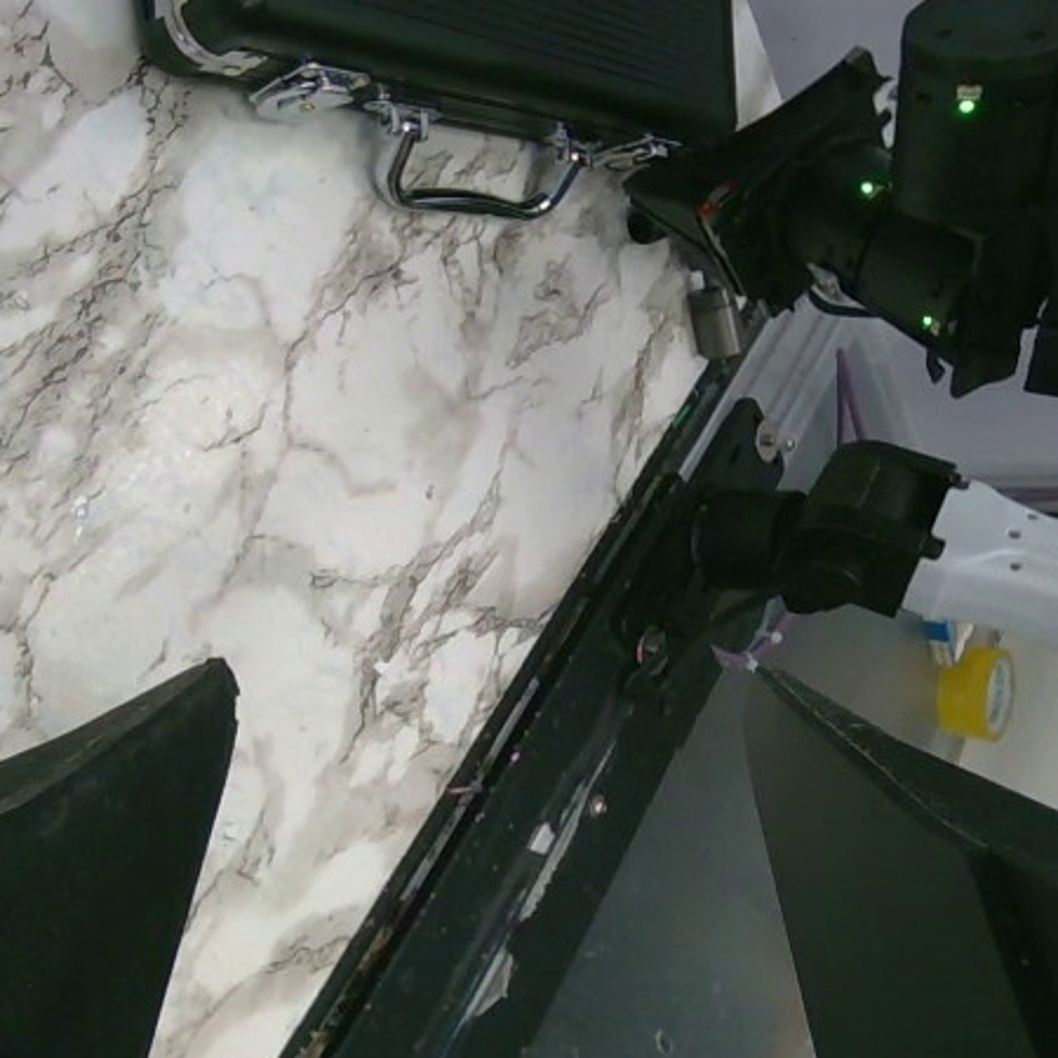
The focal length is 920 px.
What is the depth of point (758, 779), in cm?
14.0
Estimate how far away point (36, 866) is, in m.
0.090
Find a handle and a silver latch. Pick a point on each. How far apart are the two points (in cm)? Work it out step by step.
Handle: pixel (410, 128), depth ≈ 36.5 cm
Silver latch: pixel (316, 88), depth ≈ 31.9 cm
Offset across the image ≈ 2.8 cm
Depth offset = 36.5 - 31.9 = 4.6 cm
Distance = √(offset across the image² + depth offset²) = √(2.8² + 4.6²) = 5.4 cm
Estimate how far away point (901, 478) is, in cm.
49.3
